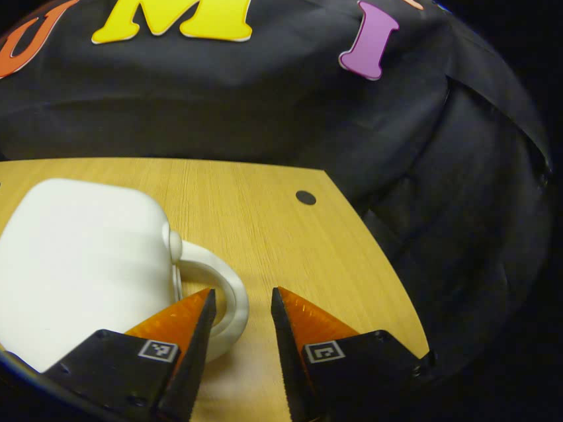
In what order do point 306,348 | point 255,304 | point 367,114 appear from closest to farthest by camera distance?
point 306,348, point 255,304, point 367,114

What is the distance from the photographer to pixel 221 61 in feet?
0.969

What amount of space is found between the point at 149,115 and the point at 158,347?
46.1cm

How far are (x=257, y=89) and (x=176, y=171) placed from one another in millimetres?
275

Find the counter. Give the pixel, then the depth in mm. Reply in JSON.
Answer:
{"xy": [251, 227], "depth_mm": 377}

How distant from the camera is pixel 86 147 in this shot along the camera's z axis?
12.36 inches

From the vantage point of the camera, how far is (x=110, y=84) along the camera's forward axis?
23.6 cm

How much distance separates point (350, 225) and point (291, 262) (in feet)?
0.663

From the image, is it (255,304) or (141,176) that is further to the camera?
(141,176)

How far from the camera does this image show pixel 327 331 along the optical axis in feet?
0.298

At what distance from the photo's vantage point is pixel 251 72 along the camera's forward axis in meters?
0.334

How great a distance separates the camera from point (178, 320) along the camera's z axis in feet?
0.298

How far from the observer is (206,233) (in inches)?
13.11

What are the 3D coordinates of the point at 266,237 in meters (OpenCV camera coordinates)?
(-0.026, 0.054, 0.371)

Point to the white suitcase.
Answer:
(76,262)

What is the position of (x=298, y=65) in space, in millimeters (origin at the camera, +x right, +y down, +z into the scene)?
(52, -349, 345)

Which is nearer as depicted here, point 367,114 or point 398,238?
point 367,114

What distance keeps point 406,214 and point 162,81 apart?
86.0 centimetres

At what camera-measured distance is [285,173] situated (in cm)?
55.6
